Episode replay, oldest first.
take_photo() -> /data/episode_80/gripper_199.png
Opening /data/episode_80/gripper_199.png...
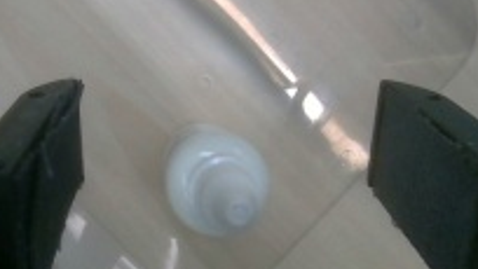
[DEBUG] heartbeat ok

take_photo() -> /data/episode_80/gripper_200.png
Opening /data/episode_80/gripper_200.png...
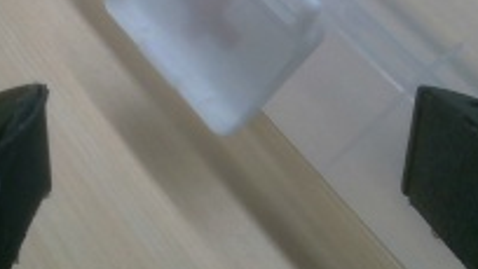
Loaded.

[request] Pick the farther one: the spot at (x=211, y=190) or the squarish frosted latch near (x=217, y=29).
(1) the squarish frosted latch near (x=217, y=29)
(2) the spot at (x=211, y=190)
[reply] (2) the spot at (x=211, y=190)
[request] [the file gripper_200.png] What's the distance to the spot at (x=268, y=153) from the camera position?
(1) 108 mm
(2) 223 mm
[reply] (2) 223 mm
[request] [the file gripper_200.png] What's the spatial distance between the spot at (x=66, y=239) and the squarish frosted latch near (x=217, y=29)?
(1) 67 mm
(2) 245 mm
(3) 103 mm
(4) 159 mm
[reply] (3) 103 mm
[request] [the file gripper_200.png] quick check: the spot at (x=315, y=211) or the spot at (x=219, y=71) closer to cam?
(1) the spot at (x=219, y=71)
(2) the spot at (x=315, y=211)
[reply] (1) the spot at (x=219, y=71)
